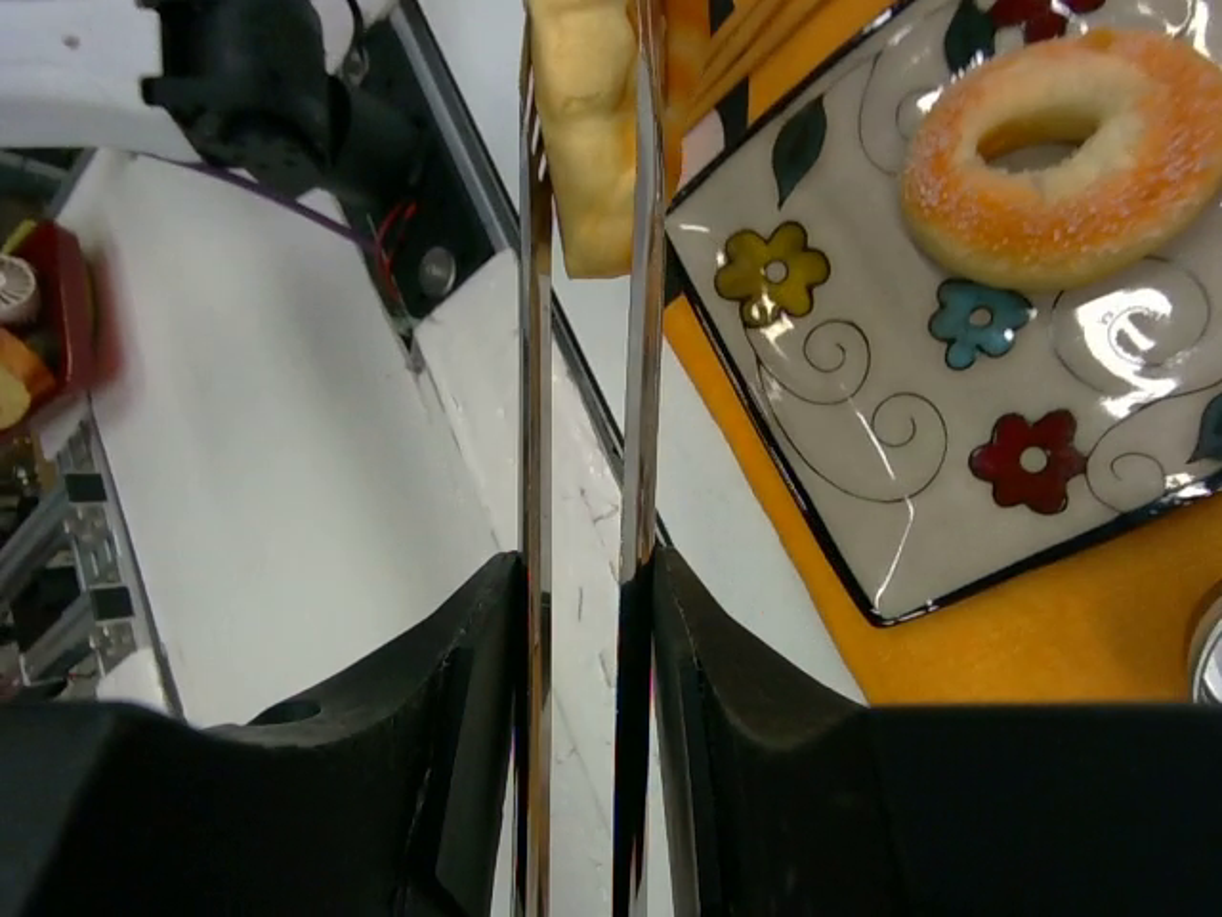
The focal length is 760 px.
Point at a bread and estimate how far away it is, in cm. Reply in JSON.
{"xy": [583, 39], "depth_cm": 13.5}
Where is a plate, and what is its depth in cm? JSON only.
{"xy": [965, 430], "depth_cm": 28.6}
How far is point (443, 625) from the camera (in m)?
0.102
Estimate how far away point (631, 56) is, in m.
0.139
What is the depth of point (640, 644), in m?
0.127
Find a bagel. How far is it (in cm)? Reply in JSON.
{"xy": [1135, 96], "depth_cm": 23.2}
